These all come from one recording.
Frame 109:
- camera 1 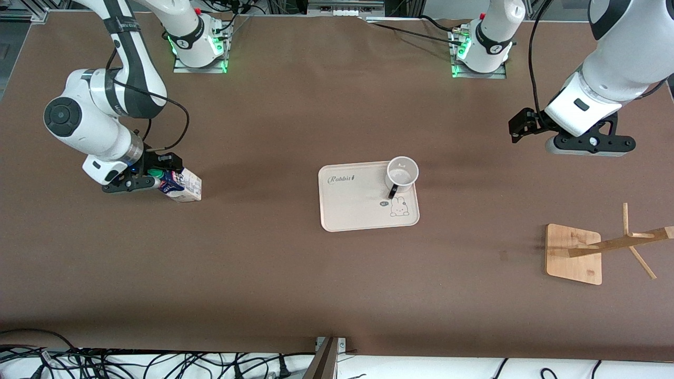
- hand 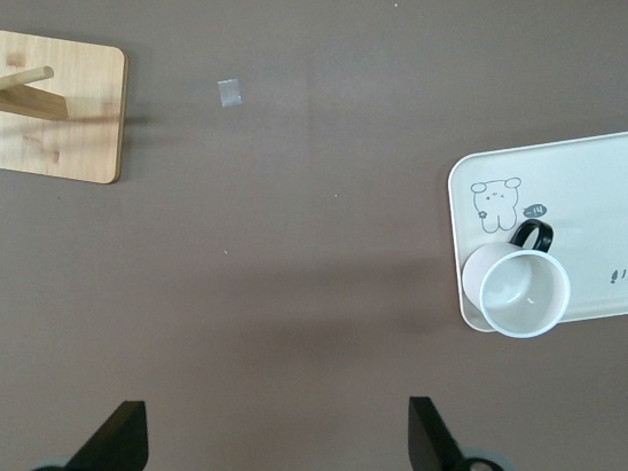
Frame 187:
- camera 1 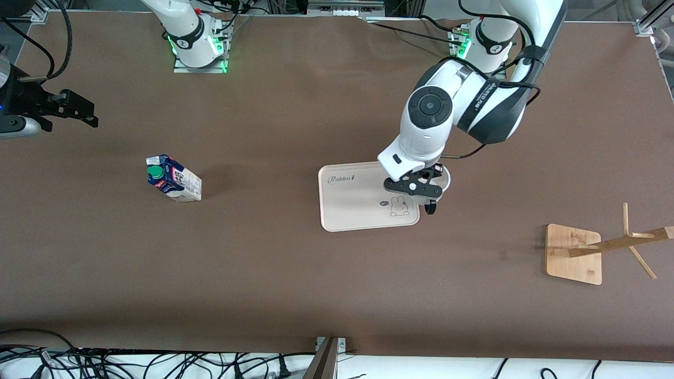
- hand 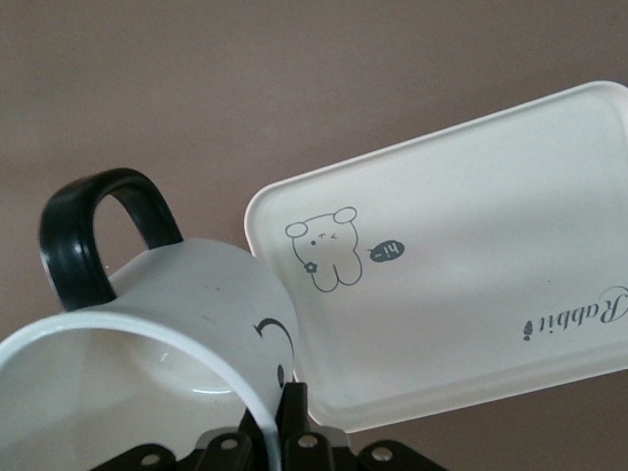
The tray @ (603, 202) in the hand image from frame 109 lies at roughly 53 cm from the camera.
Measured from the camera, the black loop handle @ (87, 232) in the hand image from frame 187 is 12 cm away.
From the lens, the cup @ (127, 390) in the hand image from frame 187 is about 19 cm away.
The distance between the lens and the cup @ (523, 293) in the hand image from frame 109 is 55 cm.
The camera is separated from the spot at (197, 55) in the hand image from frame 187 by 35 cm.
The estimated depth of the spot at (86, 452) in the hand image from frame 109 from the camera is 12 cm.
